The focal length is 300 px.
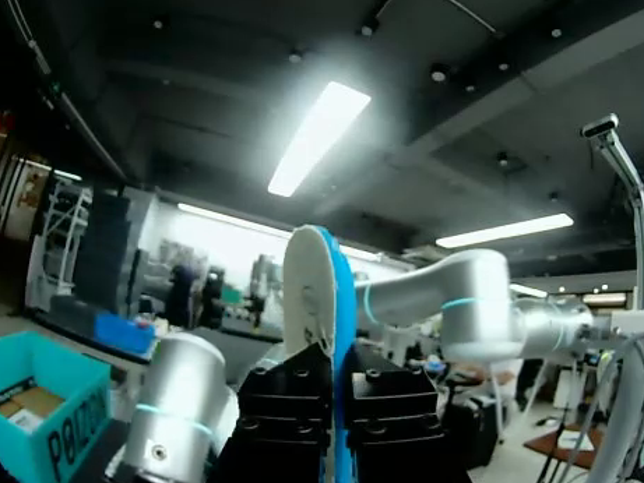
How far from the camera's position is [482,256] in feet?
1.41

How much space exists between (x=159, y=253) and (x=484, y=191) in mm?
4622

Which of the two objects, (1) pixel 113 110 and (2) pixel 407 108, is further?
(1) pixel 113 110

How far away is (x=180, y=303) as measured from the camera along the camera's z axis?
3184 millimetres

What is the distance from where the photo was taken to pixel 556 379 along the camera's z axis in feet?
8.78

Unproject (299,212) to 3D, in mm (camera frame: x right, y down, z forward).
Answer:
(-355, -453, 4674)

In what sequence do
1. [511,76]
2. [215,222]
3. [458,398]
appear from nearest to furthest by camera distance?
[511,76], [458,398], [215,222]

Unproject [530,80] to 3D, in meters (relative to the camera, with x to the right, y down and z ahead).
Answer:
(1.280, -1.006, 1.290)

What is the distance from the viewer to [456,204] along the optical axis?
11.717ft

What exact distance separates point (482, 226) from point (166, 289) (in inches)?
164.37

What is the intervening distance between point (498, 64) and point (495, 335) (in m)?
1.94

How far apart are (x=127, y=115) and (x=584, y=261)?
7716mm

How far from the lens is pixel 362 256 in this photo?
4.79m

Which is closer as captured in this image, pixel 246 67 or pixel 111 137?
pixel 246 67

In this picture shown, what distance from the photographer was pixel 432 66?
179.8cm

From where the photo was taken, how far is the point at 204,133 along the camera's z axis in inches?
132.02

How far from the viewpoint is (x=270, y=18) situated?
1.65 metres
